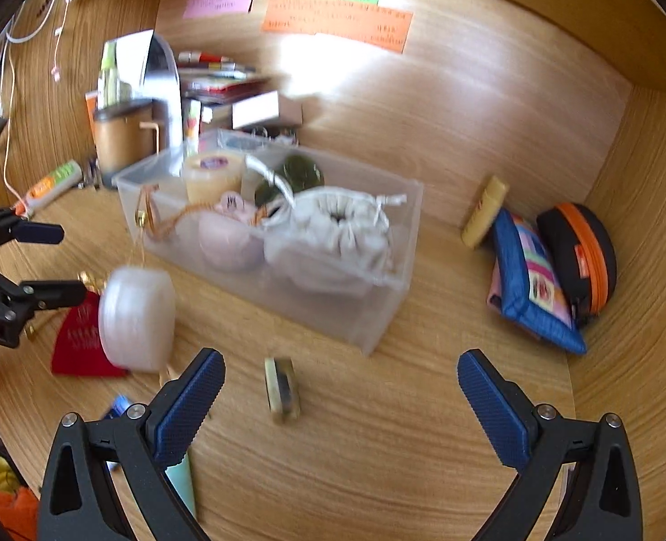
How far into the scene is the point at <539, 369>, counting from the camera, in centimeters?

21.2 cm

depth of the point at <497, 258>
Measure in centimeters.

27.8 cm

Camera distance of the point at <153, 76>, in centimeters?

24.3 cm

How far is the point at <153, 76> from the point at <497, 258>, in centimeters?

49.1 cm

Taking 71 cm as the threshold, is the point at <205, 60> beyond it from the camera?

no

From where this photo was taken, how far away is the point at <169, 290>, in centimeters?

14.5 cm

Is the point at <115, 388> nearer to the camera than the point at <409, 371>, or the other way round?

the point at <115, 388>

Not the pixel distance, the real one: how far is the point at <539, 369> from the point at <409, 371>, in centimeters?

15.5 cm

